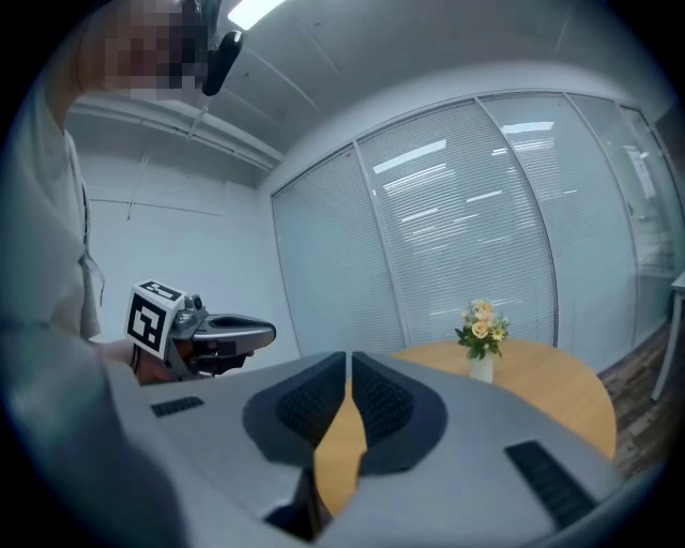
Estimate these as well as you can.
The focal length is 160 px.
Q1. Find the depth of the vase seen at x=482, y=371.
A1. About 34.6 cm.

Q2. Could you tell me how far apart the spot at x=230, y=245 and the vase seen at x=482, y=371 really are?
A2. About 194.3 cm.

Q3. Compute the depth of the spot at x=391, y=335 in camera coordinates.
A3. About 111.0 cm.

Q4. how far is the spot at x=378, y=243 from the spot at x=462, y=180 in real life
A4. About 73.1 cm.

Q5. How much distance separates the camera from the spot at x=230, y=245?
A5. About 138.8 cm.

